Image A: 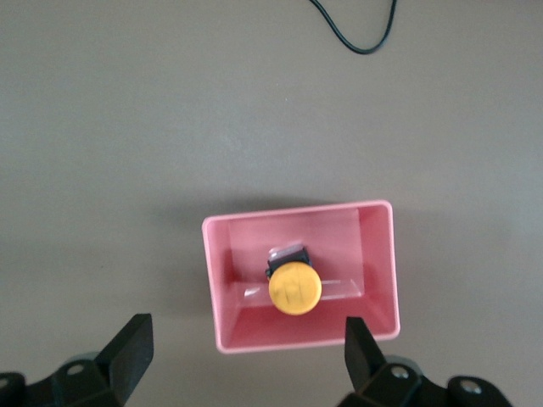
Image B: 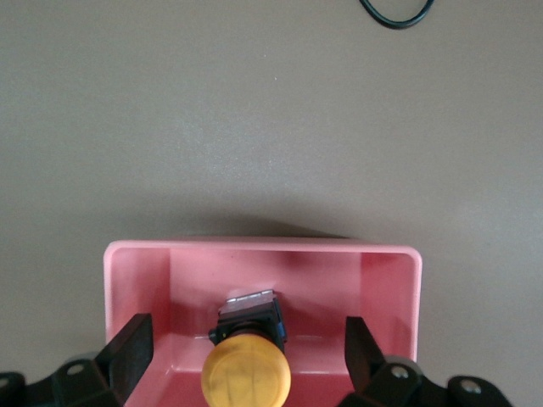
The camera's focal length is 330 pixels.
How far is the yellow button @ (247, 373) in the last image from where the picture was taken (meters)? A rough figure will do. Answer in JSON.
{"value_m": 0.14}
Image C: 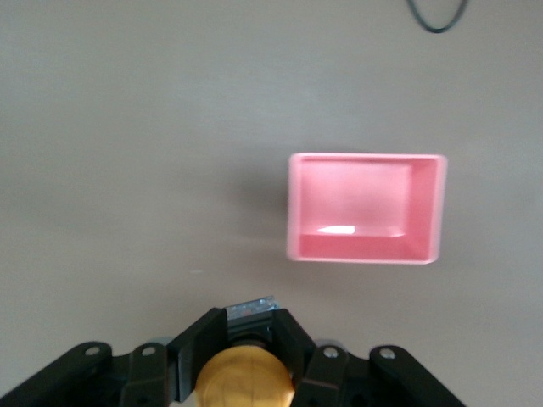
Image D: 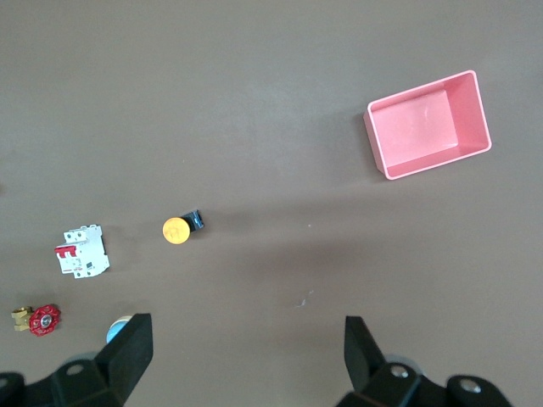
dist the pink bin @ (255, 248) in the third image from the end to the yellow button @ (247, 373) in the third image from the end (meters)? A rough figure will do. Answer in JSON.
{"value_m": 0.05}
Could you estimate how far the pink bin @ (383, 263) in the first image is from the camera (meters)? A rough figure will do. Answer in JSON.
{"value_m": 0.27}
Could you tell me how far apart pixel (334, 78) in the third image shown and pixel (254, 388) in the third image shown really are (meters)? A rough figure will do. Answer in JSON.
{"value_m": 0.33}
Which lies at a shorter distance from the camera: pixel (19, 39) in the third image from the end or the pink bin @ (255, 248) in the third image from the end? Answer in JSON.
{"value": "pink bin @ (255, 248) in the third image from the end"}
